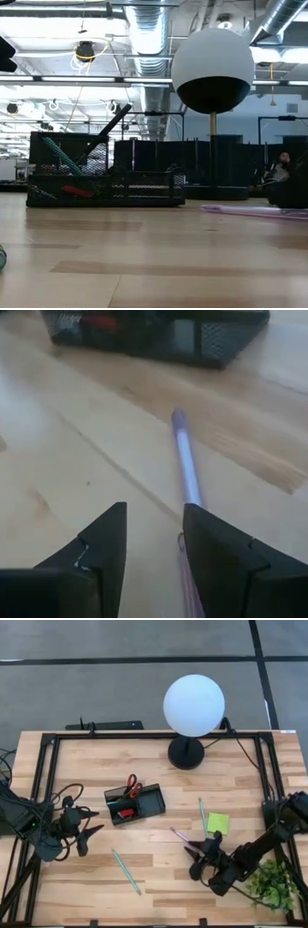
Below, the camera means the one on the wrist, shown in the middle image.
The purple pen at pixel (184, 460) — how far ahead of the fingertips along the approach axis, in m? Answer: 0.043m.
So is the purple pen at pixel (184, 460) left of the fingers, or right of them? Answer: Right.
